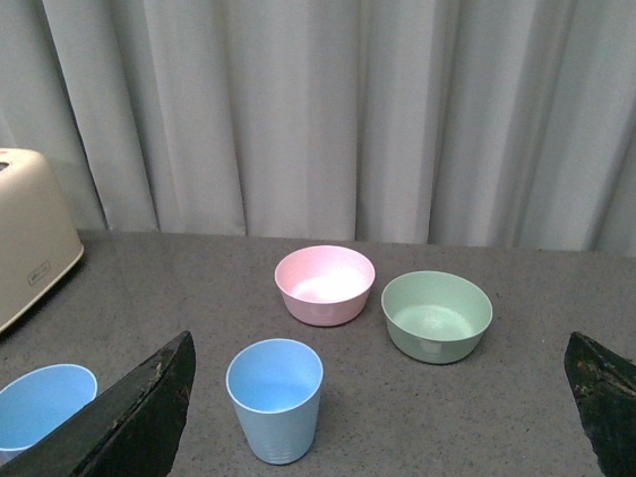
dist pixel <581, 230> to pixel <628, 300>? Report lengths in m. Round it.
0.14 metres
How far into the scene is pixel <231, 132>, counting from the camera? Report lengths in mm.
641 millimetres
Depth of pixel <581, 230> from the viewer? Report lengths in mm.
661 millimetres
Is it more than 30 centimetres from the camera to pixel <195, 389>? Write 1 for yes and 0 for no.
1
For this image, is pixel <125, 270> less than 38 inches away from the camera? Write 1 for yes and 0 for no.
1
